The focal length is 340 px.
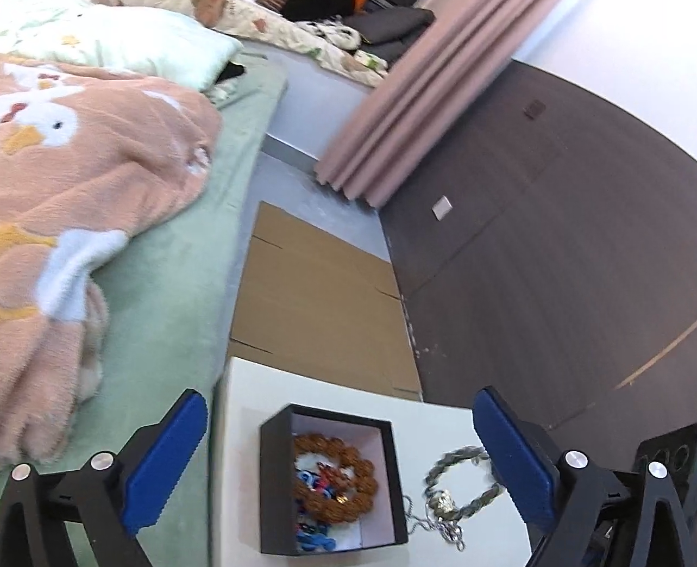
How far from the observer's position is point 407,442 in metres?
0.362

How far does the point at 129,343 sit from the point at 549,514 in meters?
0.305

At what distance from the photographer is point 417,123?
145.0cm

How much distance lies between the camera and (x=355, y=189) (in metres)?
1.685

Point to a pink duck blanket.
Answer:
(11, 209)

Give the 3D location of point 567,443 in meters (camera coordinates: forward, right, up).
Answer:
(0.638, 0.559, -0.395)

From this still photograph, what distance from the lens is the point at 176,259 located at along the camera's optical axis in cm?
33.9

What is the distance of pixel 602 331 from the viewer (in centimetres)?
68.0

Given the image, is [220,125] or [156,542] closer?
[156,542]

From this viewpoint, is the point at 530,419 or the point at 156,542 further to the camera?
the point at 530,419

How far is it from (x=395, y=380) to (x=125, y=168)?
102.3cm

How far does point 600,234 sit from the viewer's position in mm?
765

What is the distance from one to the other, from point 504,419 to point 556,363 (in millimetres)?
876

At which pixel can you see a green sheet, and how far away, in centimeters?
(164, 296), 29.8 centimeters

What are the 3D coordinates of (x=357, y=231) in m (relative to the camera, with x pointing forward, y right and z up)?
(1.645, 0.046, 0.259)

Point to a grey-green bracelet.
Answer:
(466, 484)

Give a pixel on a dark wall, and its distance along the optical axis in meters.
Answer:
[582, 253], 0.803 meters

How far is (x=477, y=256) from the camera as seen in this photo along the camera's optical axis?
3.839 ft

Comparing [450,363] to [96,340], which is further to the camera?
[450,363]

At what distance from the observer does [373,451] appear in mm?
284

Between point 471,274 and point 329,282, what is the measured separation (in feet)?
1.726

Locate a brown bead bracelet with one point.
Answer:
[335, 477]

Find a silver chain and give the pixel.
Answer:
(446,524)
